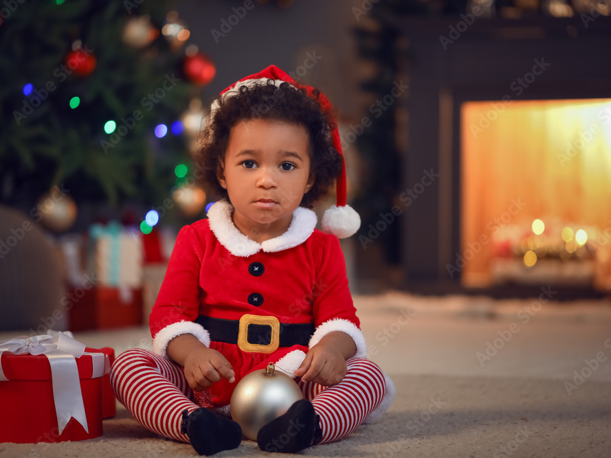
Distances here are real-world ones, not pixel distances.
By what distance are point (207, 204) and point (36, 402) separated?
211 cm

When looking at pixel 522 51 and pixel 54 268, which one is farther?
pixel 522 51

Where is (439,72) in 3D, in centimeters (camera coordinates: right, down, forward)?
(68, -79, 349)

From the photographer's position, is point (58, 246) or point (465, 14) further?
point (465, 14)

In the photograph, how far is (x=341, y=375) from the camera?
1.09 meters

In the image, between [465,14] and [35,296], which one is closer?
[35,296]

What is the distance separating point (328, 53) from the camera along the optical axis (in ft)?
12.9

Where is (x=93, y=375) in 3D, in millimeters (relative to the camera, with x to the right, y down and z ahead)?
(-336, 232, 1111)

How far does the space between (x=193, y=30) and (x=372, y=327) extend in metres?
2.50

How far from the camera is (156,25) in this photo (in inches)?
117

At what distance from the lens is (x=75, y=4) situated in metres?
2.53

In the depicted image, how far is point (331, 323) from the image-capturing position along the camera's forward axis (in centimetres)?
118

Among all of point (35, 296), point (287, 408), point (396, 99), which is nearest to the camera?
point (287, 408)

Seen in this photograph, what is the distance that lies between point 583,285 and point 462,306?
0.78 meters

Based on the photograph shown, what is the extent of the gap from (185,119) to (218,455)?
2170mm

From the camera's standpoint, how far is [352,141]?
4.03m

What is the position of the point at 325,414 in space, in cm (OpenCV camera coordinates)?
(3, 28, 104)

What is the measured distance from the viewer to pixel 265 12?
14.1 feet

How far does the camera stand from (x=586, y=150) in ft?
11.7

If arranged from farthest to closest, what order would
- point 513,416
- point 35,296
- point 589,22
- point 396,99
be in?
point 396,99 > point 589,22 > point 35,296 > point 513,416

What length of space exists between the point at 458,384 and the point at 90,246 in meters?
1.50

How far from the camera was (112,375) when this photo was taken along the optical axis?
1.13 m

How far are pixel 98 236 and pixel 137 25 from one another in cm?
87
